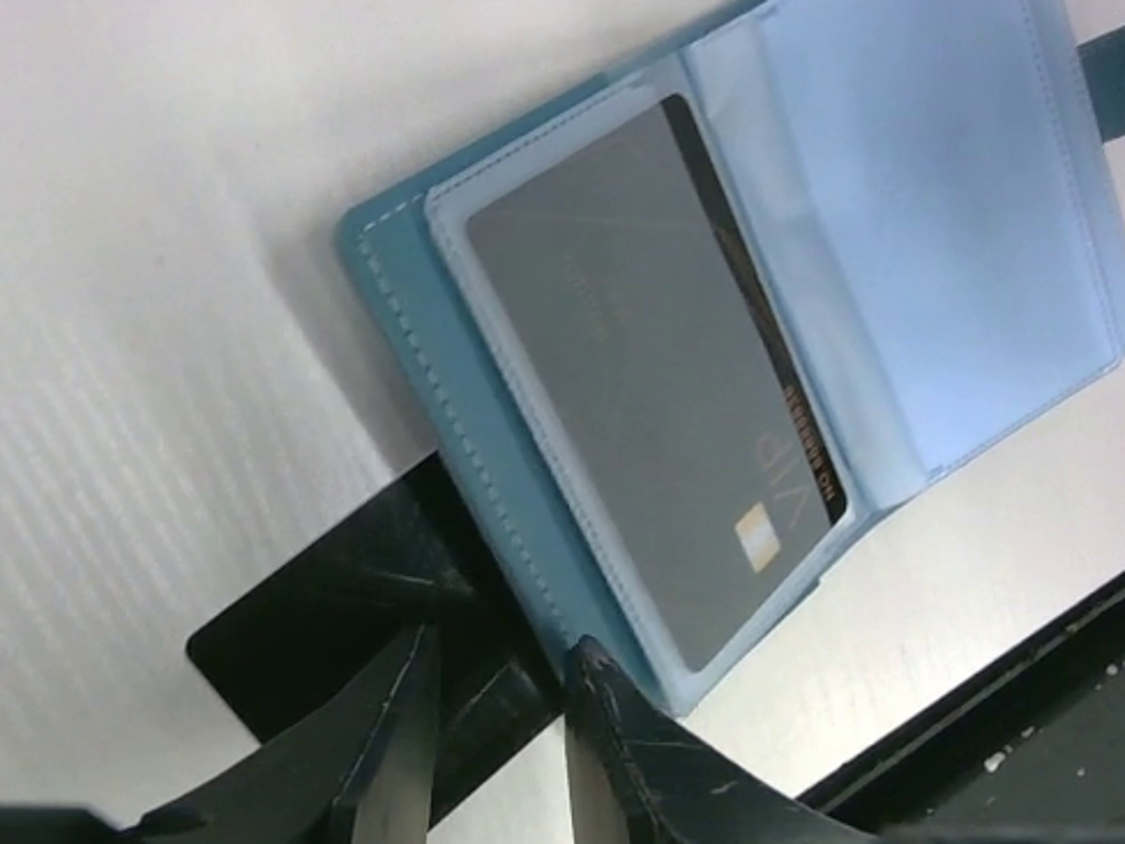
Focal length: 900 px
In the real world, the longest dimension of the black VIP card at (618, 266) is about 8.6 centimetres.
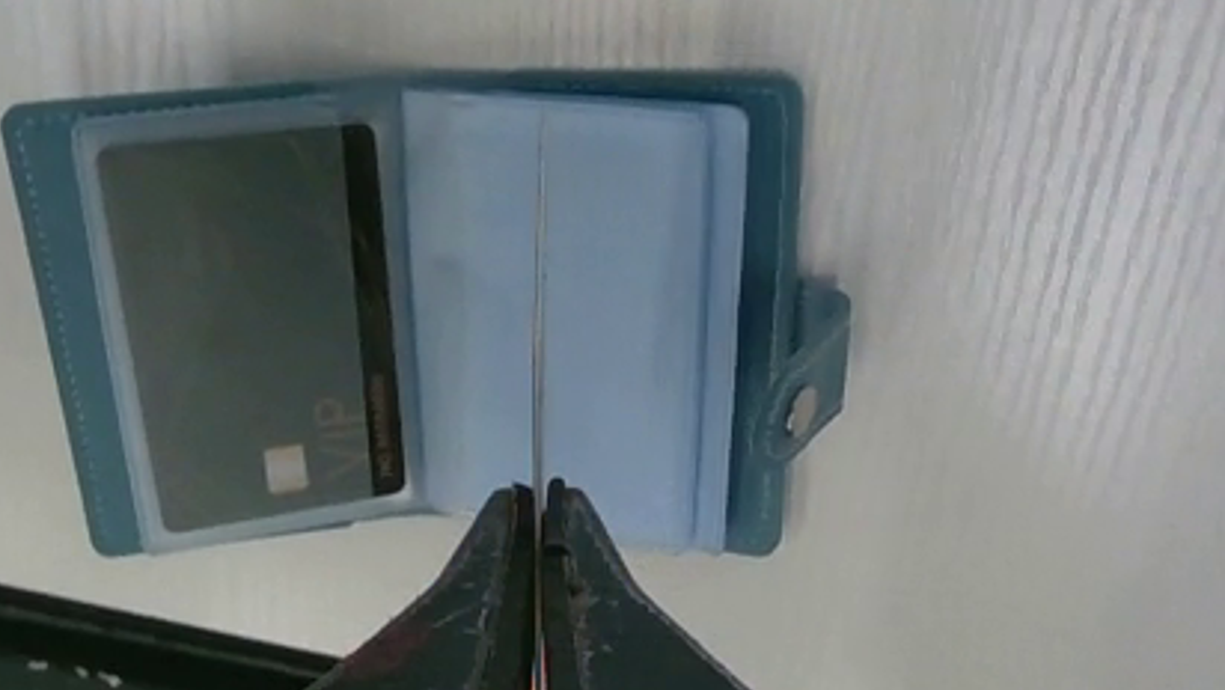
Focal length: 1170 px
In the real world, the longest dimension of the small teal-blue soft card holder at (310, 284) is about 16.3 centimetres.
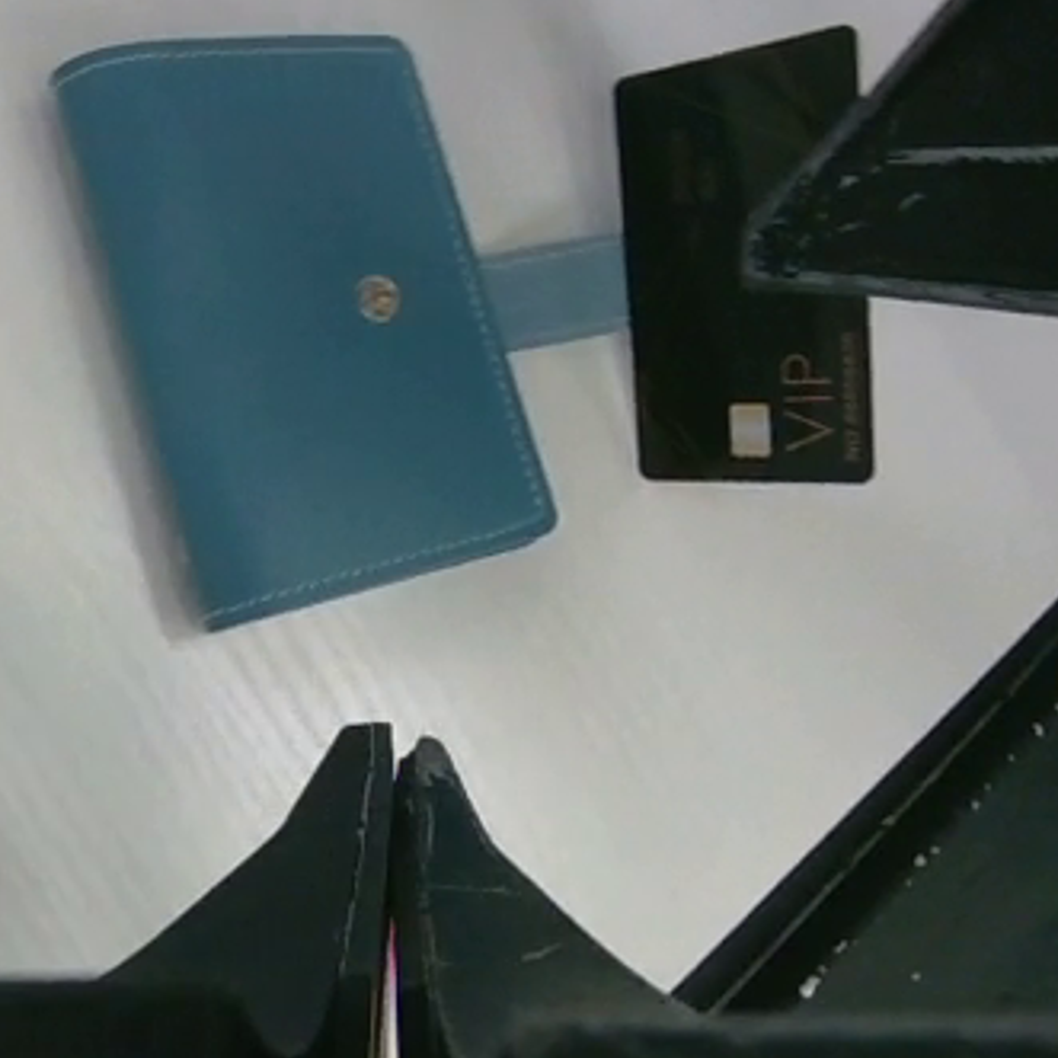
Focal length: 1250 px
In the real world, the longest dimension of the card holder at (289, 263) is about 10.4 centimetres.
